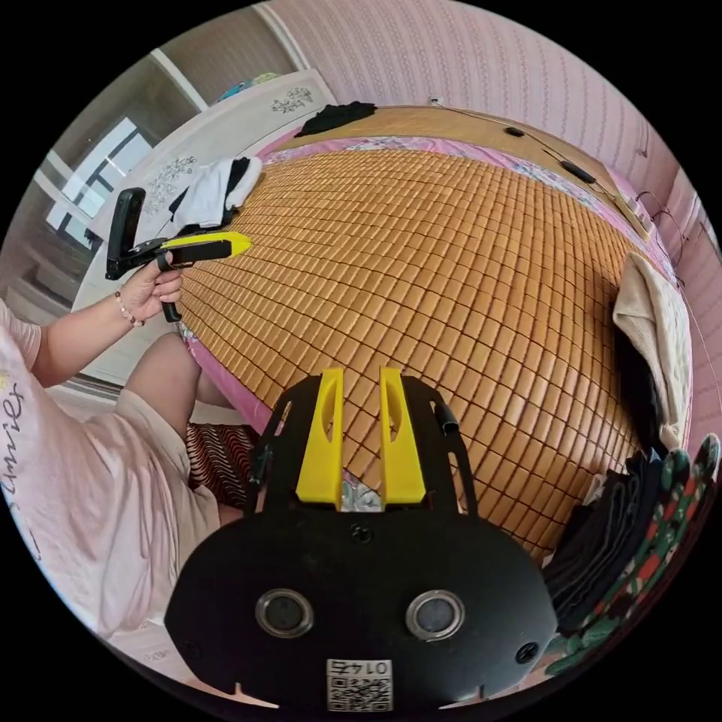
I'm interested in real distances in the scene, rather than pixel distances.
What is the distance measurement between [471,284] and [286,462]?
328 millimetres

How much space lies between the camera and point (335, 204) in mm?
418

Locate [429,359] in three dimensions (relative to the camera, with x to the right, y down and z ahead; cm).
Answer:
(9.1, -1.0, 26.6)

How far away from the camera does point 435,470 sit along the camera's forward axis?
2.52 inches

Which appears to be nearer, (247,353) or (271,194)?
(247,353)

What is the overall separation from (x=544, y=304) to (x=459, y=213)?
0.236 meters

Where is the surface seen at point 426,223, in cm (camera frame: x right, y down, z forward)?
(12.7, -26.8, 33.2)

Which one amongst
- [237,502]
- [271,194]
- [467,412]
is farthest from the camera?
[271,194]

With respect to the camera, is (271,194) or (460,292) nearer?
(460,292)

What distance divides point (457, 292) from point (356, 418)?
0.230 metres

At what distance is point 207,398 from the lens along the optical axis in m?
0.516

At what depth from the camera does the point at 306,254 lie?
384mm

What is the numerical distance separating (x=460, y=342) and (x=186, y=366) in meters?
0.592

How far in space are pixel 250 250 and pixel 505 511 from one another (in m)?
0.708

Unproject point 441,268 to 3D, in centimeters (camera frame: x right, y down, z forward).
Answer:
(13.0, -15.6, 29.8)

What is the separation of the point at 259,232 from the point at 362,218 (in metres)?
0.296

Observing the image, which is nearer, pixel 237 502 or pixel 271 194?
pixel 237 502

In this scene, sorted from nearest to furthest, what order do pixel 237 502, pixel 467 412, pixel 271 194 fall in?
pixel 467 412 → pixel 237 502 → pixel 271 194

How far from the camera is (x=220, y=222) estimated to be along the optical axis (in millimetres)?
488

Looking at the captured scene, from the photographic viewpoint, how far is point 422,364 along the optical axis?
26.7 centimetres

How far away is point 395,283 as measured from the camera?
0.310m

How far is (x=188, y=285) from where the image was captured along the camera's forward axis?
0.505 metres

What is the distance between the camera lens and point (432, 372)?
0.854 ft
